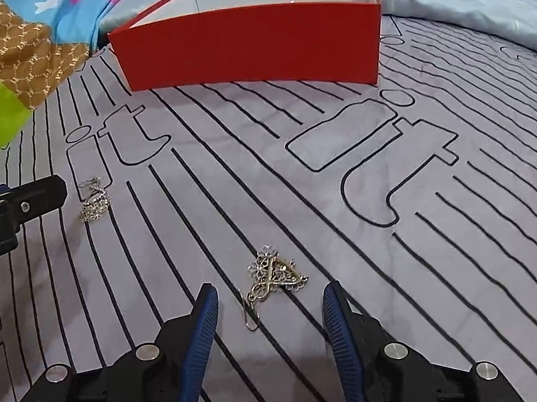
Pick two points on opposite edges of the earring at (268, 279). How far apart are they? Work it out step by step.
Physical span ≈ 3.0 cm
Edges: (242, 305), (290, 259)
Span in the image = √((290 - 242)² + (305 - 259)²) = 66 px
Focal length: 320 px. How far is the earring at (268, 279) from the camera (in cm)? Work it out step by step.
Distance = focal length × physical span / span in the image = 320 × 3.0 / 66 = 14.5 cm
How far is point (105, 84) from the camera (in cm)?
29.3
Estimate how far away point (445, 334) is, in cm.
11.0
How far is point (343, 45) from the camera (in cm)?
19.7
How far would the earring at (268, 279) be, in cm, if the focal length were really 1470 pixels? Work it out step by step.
Distance = focal length × physical span / span in the image = 1470 × 3.0 / 66 = 66.8 cm
